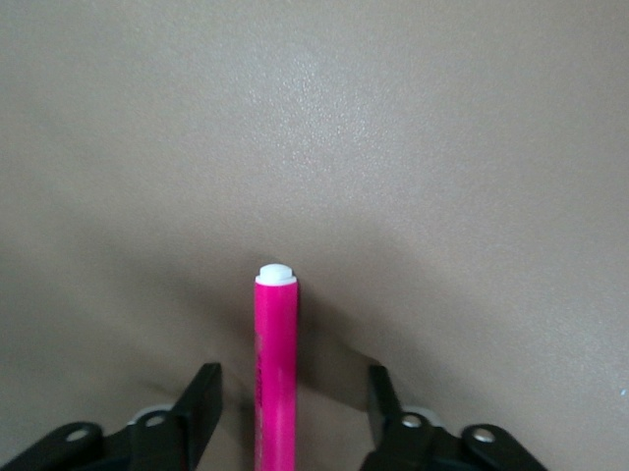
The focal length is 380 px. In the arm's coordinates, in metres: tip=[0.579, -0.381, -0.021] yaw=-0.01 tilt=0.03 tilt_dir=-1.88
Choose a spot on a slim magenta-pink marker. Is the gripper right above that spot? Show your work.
Slim magenta-pink marker: at (276, 284)
Where the gripper would land: (293, 383)
Error right in the image ≈ -0.003 m
Error up in the image ≈ 0.050 m
Image right, in the arm's axes = (cos(yaw), sin(yaw)) = (cos(-0.01), sin(-0.01)) = (1.000, -0.010)
Image up, in the arm's axes = (-sin(yaw), cos(yaw)) = (0.010, 1.000)
Move = error right × image right + error up × image up = -0.003 × (1.000, -0.010) + 0.050 × (0.010, 1.000) = (-0.003, 0.050) m
New position = tip + move = (0.579, -0.381) + (-0.003, 0.050) = (0.576, -0.331) m
Length of the move = √((-0.003)² + 0.050²) = 0.050 m
Lined up (within 0.02 m)? 0.050 ≥ 0.02, so no
